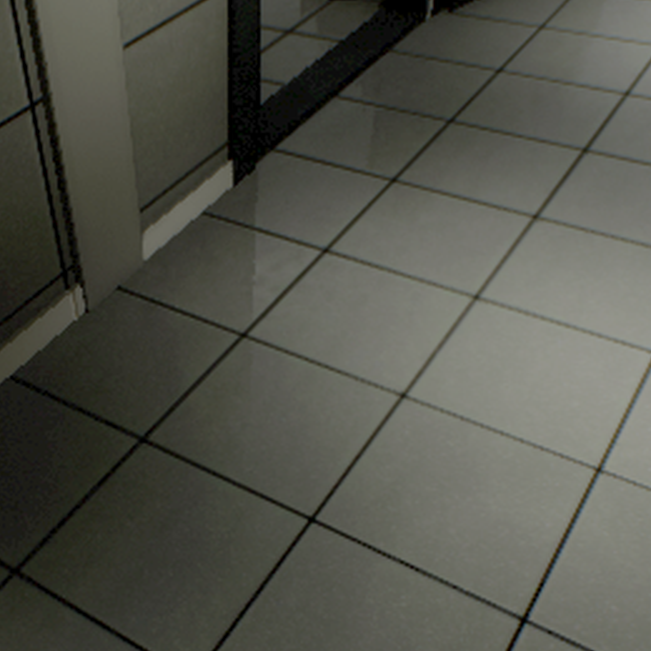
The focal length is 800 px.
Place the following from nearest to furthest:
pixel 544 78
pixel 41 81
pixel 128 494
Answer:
pixel 128 494
pixel 41 81
pixel 544 78

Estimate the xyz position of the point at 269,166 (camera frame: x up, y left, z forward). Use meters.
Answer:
(0.57, 0.24, 3.19)

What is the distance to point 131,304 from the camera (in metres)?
2.50

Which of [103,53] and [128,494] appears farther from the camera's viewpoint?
[103,53]

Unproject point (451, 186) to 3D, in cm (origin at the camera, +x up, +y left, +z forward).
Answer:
(45, -40, 311)

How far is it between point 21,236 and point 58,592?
3.22 feet

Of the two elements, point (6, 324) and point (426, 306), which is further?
point (426, 306)

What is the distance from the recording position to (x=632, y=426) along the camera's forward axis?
221cm

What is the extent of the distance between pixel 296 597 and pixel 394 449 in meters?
0.52

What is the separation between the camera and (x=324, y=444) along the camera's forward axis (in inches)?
81.9

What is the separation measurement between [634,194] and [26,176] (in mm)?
2037

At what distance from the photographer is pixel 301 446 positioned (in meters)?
2.07

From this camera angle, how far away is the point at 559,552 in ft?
6.15

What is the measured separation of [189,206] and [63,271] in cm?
62

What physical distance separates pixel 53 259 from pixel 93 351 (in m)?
0.29

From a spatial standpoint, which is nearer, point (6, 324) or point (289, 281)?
point (6, 324)

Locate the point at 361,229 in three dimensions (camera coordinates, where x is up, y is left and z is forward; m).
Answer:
(0.30, -0.09, 2.87)

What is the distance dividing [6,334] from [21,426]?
0.94 ft

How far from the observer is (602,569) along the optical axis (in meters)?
1.85

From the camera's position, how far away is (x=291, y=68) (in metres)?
3.86

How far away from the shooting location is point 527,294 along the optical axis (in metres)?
2.63

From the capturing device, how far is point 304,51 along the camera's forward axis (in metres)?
4.01

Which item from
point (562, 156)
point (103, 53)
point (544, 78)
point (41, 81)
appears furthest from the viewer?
point (544, 78)
